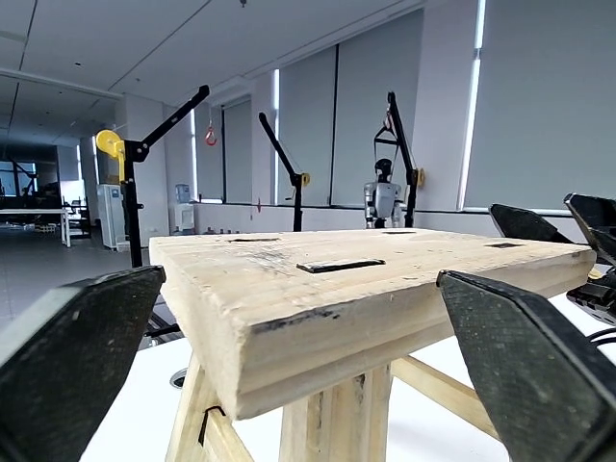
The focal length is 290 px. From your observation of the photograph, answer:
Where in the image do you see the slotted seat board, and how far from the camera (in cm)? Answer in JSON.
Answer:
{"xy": [327, 298], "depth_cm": 7.7}

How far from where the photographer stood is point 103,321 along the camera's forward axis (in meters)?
0.07

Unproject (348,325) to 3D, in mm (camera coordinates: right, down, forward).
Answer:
(11, 20, 78)

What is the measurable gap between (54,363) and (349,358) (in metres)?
0.07

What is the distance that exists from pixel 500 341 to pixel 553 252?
0.407ft

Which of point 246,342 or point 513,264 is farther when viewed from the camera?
point 513,264

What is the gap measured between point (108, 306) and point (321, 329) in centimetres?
5.1

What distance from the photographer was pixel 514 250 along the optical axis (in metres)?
0.16

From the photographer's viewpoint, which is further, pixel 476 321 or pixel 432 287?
pixel 432 287

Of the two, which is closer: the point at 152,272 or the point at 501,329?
the point at 501,329

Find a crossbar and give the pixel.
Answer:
[432,379]

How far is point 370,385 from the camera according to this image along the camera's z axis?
11.1 centimetres

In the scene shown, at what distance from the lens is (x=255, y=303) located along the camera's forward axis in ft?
0.24

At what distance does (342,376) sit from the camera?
81 mm

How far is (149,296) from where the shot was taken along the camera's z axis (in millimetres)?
87

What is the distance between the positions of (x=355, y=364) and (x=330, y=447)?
0.05 meters

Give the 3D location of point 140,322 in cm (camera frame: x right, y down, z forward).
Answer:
(-4.7, 2.0, 8.3)

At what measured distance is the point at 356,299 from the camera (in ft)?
0.26

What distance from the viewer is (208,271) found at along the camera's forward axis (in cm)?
10.1
